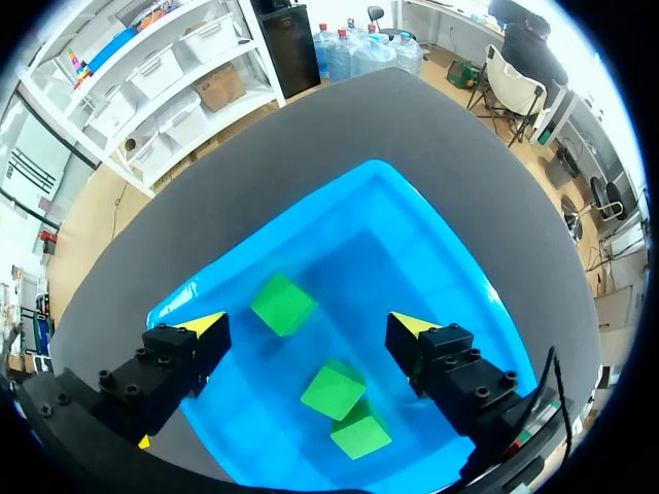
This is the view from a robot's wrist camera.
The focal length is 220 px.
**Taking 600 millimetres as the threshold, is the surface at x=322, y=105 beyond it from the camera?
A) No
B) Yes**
A

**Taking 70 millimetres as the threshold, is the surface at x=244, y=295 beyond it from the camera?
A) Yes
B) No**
A

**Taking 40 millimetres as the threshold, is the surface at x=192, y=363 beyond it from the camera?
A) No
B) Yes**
B

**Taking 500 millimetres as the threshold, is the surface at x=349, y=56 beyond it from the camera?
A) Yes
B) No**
A

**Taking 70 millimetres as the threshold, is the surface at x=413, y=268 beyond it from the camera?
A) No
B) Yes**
B

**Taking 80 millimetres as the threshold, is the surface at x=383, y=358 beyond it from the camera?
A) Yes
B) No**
A

